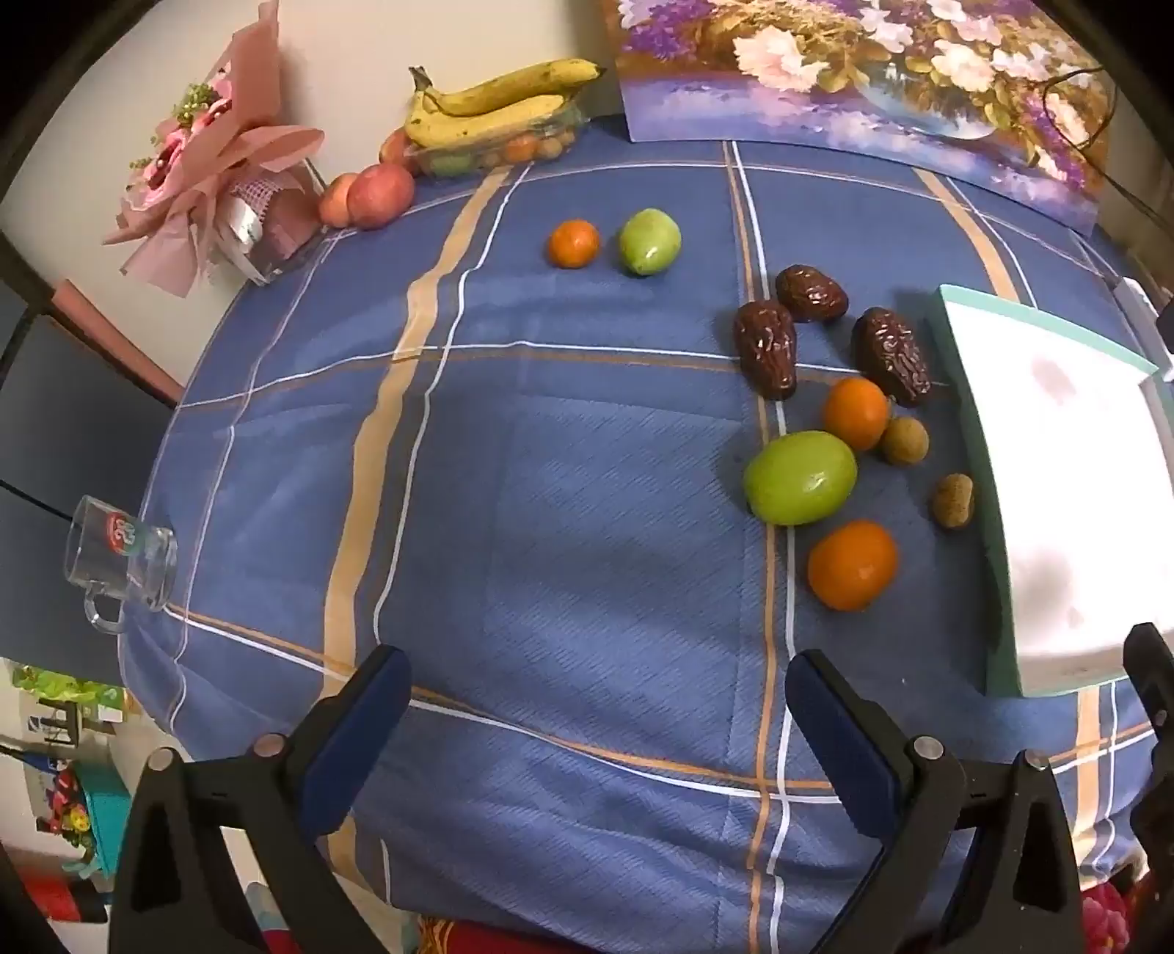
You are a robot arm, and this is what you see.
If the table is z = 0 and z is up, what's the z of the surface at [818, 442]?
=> 3.0 centimetres.
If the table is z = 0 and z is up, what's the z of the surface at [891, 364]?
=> 1.8 centimetres.
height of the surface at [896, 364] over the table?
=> 1.9 centimetres.
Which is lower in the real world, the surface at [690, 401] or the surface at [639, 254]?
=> The surface at [690, 401].
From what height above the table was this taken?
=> 19.2 centimetres.
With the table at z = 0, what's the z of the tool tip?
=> 6.0 centimetres.
